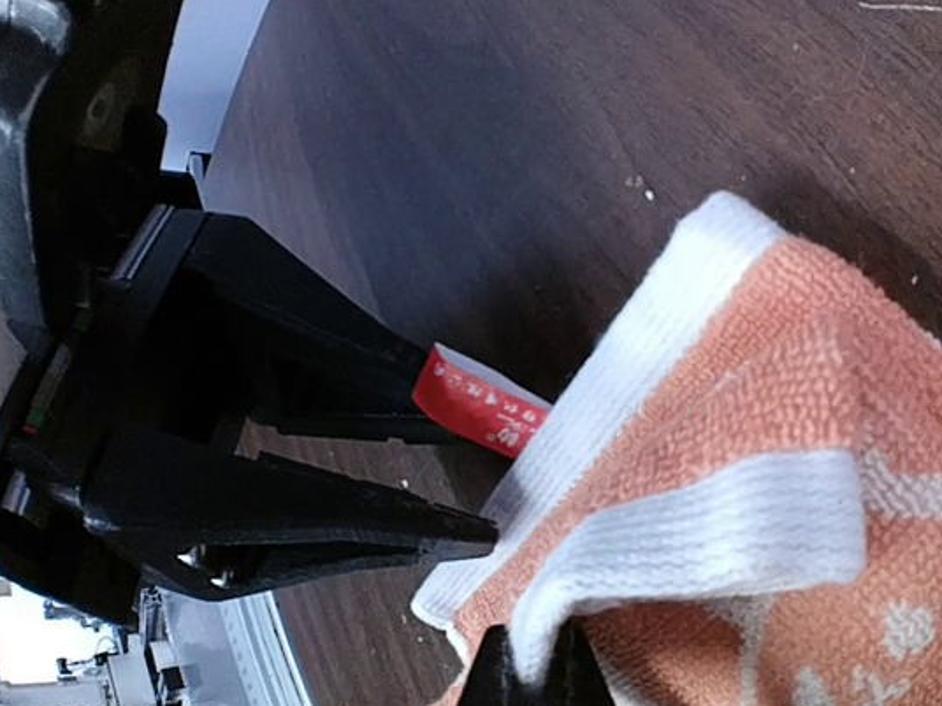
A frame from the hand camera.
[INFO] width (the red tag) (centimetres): 1.5
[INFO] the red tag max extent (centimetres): 2.5
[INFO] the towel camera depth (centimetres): 5.2
